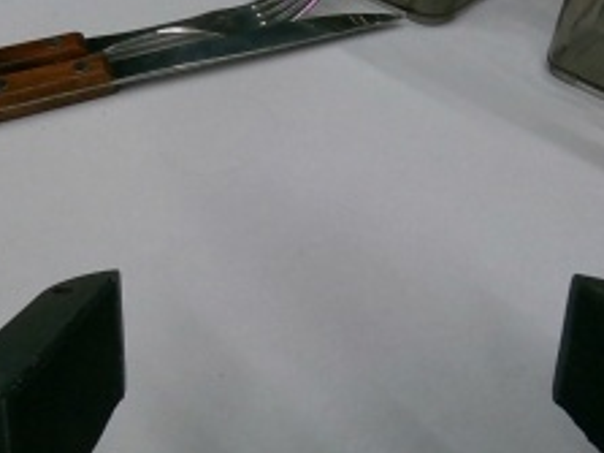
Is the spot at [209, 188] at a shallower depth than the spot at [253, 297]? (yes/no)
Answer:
No
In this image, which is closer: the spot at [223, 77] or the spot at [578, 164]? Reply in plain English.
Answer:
Should be the spot at [578, 164].
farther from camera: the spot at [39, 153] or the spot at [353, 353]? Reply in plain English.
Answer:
The spot at [39, 153] is the more distant one.
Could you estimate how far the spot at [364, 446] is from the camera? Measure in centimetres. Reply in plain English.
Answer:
Its depth is about 12.1 centimeters.
